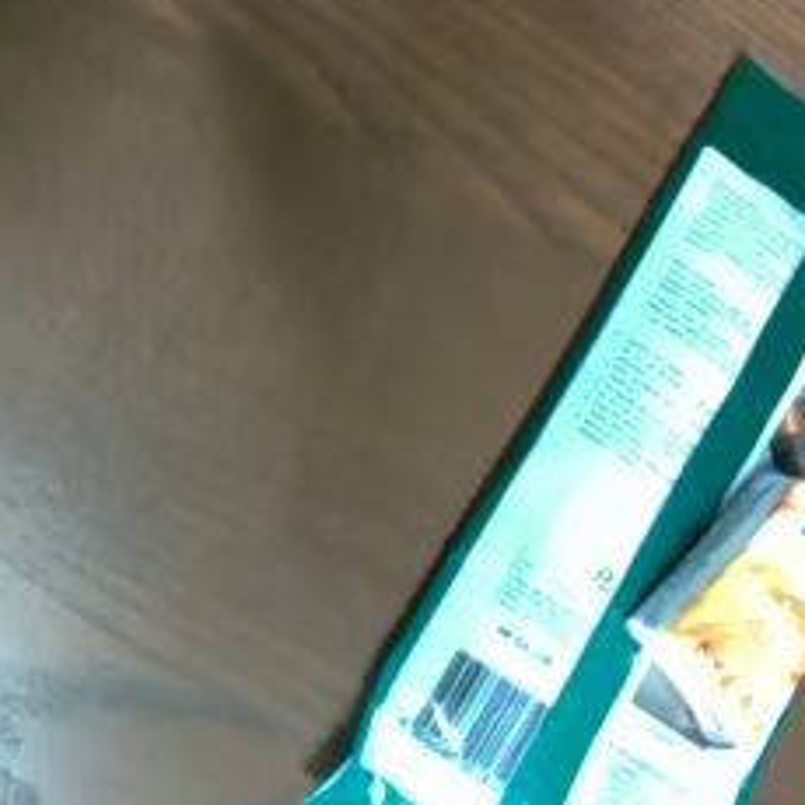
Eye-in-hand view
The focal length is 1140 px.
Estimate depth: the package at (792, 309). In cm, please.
~41.0 cm
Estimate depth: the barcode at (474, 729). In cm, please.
~35.9 cm
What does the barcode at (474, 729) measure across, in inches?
~1.4 in
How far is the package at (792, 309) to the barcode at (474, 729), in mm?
~182 mm
